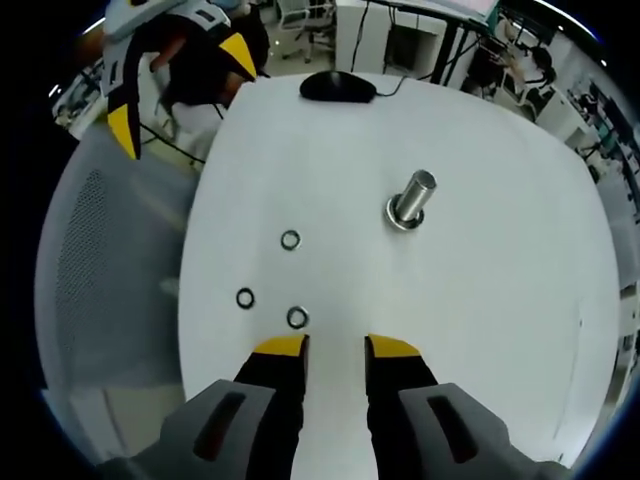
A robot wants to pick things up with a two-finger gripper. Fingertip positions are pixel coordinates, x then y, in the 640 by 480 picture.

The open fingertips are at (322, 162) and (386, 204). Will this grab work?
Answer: No

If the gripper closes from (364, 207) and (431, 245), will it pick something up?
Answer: No

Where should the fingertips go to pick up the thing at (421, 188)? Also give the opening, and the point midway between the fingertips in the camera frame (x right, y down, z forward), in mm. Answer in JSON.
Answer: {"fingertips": [[391, 190], [428, 216]], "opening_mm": 36, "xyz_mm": [65, -33, 157]}

